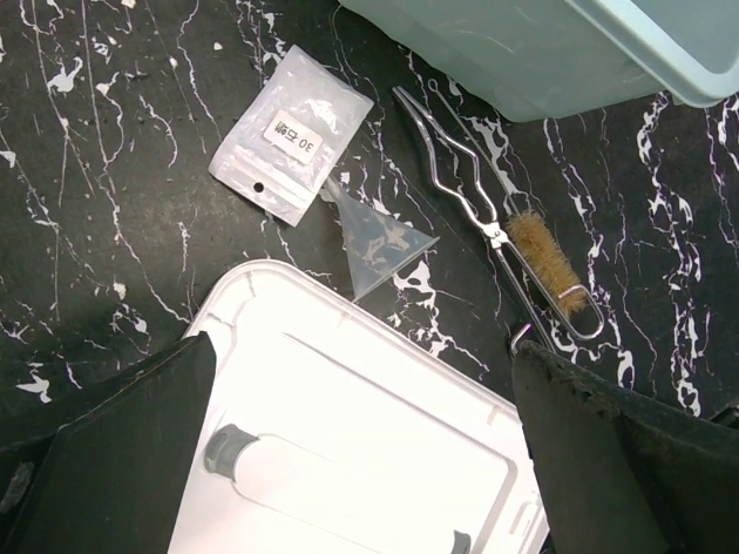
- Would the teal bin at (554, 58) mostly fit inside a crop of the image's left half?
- no
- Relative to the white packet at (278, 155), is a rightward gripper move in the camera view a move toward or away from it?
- away from
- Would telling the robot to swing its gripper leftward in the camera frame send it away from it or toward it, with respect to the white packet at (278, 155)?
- toward it
